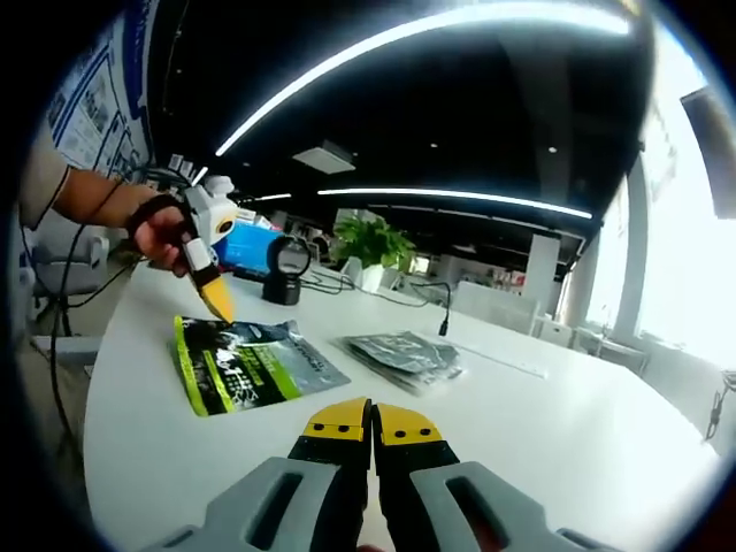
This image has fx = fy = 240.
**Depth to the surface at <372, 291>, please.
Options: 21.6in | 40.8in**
40.8in

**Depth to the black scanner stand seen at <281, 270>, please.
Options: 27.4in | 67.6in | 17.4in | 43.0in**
17.4in

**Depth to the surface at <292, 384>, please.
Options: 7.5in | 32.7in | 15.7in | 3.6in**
7.5in

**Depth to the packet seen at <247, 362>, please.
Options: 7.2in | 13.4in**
7.2in

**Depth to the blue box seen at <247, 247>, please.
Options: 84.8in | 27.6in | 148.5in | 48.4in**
27.6in

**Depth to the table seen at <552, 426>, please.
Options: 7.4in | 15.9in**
7.4in

